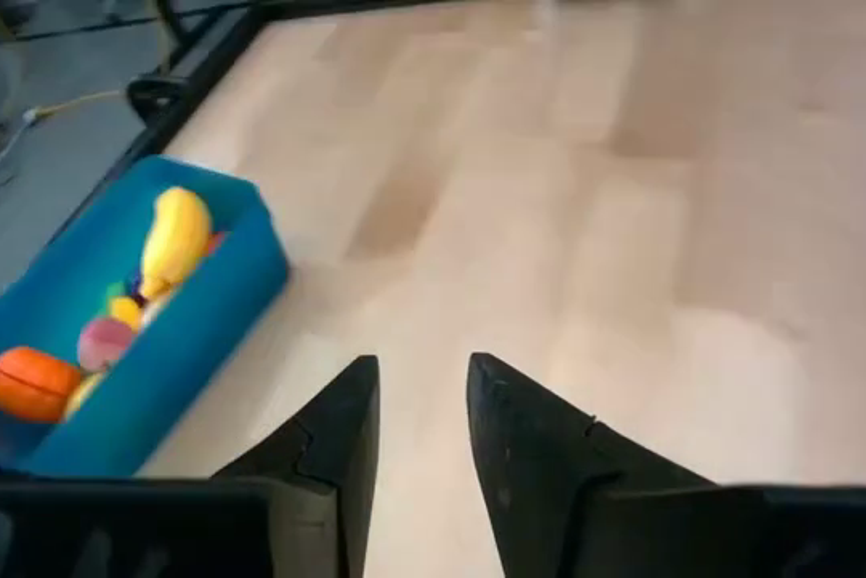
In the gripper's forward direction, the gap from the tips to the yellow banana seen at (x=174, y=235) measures 205 mm.
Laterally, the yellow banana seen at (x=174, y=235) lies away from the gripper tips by 126 mm left.
